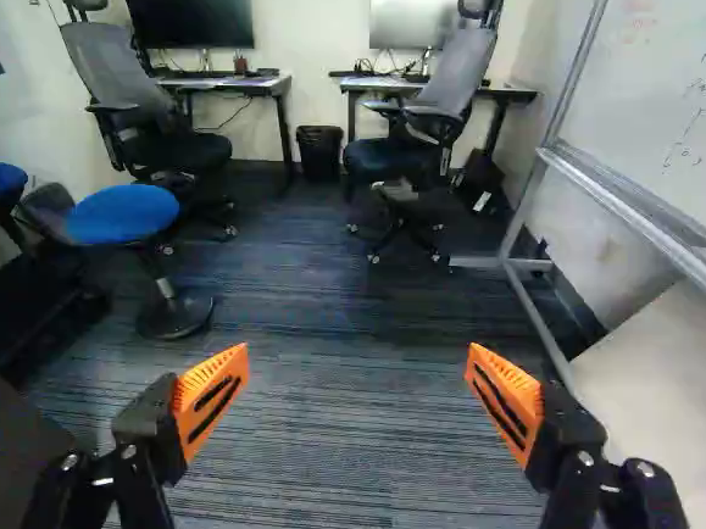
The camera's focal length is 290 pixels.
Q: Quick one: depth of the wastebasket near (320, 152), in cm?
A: It's roughly 241.9 cm from the lens.
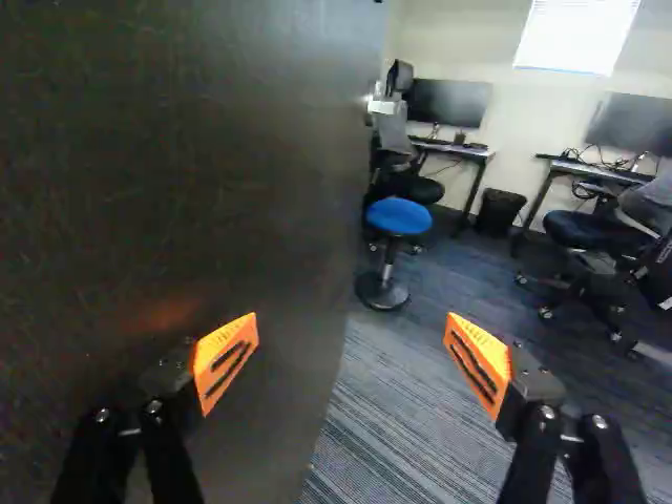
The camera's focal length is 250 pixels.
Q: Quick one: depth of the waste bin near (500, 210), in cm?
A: It's roughly 238.3 cm from the lens.
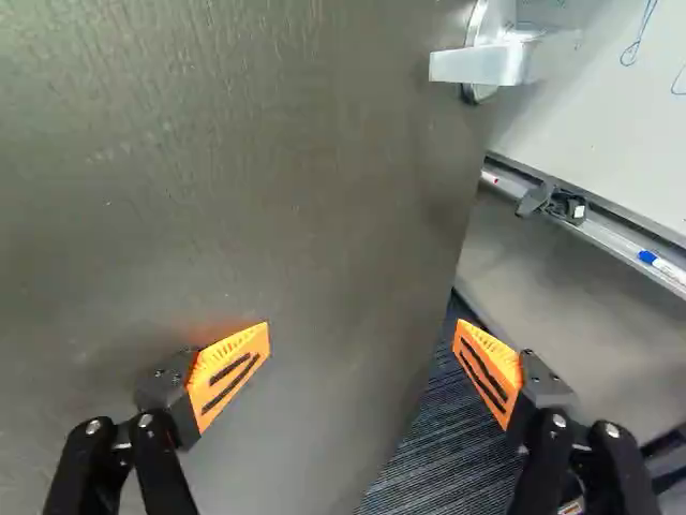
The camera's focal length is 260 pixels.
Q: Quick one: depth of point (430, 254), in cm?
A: It's roughly 36.1 cm from the lens.
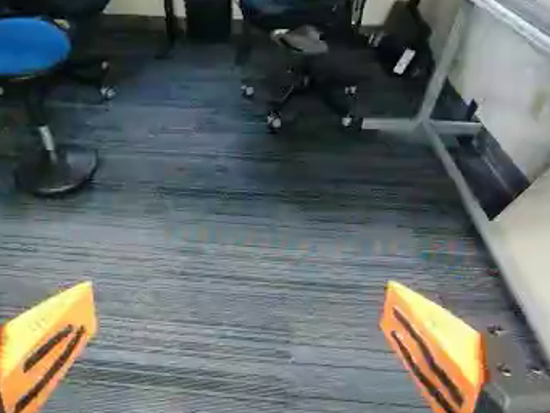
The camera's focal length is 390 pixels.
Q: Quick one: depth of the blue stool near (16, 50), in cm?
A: It's roughly 107.7 cm from the lens.
